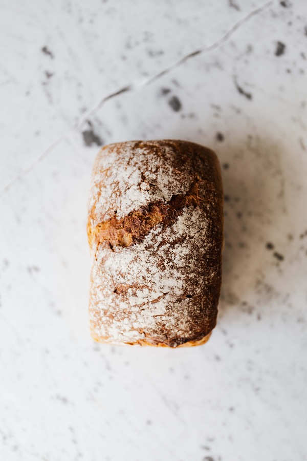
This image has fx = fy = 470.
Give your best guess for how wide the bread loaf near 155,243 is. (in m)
0.127 meters
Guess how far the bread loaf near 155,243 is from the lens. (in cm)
44.6 centimeters
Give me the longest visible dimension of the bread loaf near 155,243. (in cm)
19.5 centimeters
